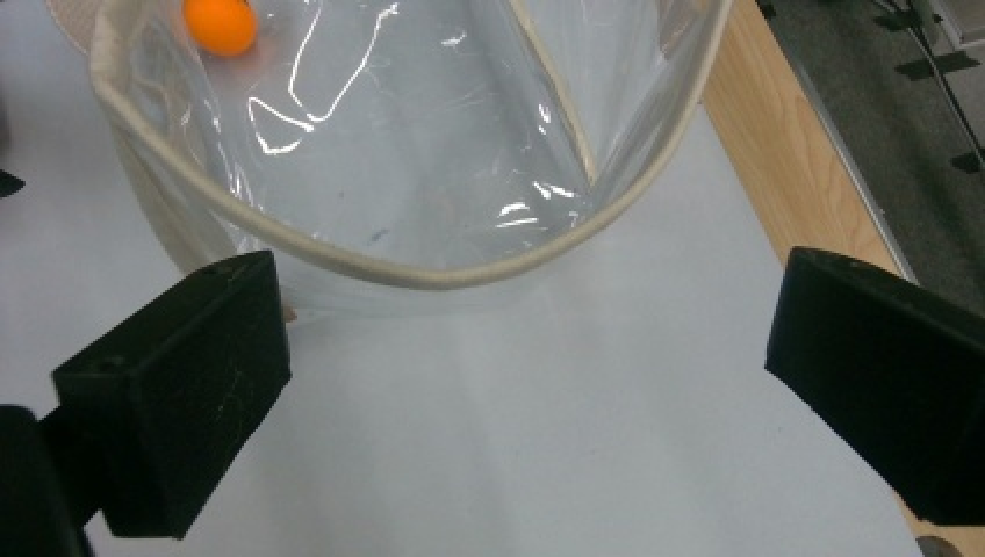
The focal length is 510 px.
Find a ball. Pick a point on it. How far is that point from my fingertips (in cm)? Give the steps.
Where the fingertips would meet: pixel (531, 307), depth: about 11.2 cm
Ball: pixel (219, 24), depth: about 31.2 cm
Ahead = object depth - fingertip depth = 31.2 - 11.2 = 20.0 cm
Right of the fingertips: about -17.8 cm
Down from the fingertips: about -16.5 cm
Total distance = sqrt(ahead^2 + right^2 + down^2) = sqrt(20.0^2 + (-17.8)^2 + (-16.5)^2) = 31.4 cm
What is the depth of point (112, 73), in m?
0.11
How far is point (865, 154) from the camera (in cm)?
115.1
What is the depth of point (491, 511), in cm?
29.0
